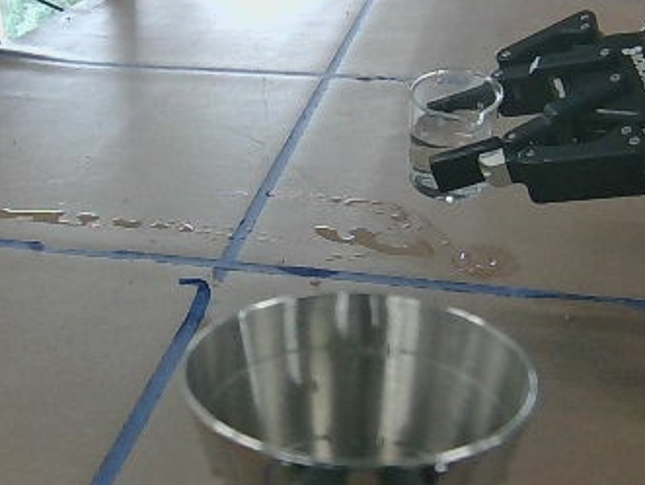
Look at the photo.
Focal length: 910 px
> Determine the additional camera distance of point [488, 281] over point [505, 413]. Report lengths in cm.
Just about 36.0 centimetres.
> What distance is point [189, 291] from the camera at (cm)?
Somewhere near 56.7 centimetres.
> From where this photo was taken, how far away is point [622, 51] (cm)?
Close to 44.7 centimetres.
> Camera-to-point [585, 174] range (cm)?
Its depth is about 42.2 centimetres.
